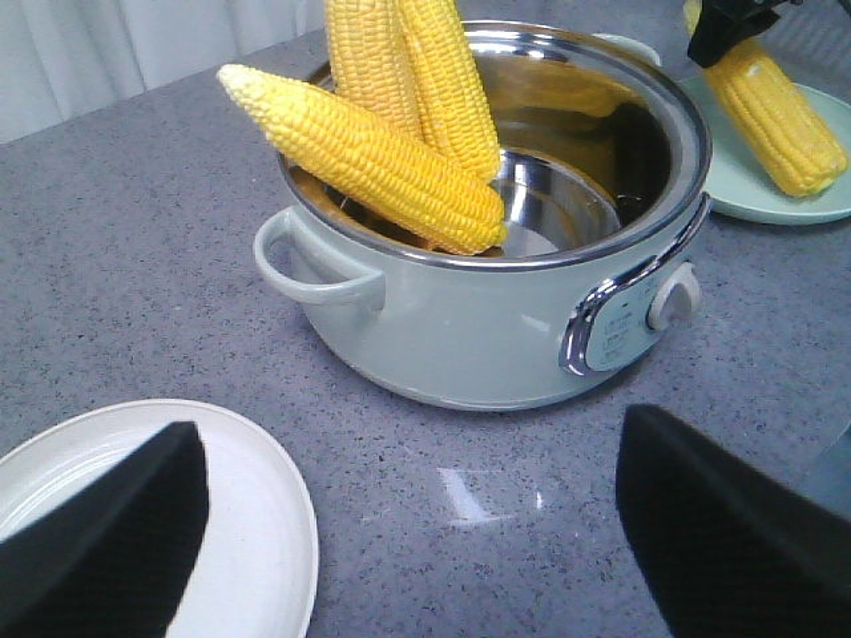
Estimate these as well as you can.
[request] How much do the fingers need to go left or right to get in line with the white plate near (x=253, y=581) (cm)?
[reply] Left: 7.5 cm
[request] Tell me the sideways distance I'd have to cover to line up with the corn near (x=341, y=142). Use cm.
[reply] Left: 3.1 cm
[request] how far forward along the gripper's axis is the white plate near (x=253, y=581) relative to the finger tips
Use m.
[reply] 0.150 m
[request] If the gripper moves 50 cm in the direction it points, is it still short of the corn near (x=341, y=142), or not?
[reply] No
